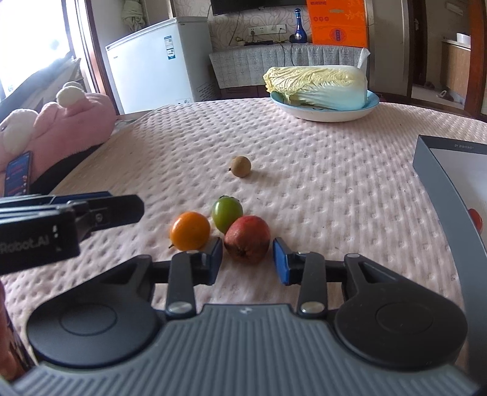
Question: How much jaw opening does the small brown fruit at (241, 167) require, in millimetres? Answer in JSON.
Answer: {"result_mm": 23}

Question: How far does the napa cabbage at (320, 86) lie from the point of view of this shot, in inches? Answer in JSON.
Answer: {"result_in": 13.4}

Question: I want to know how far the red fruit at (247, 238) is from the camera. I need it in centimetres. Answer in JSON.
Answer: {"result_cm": 15.4}

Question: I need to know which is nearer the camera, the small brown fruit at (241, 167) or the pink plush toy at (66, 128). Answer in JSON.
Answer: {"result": "small brown fruit"}

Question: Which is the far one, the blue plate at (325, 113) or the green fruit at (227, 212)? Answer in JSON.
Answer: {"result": "blue plate"}

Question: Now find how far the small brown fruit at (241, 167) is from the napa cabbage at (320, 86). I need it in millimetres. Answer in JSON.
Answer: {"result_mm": 217}

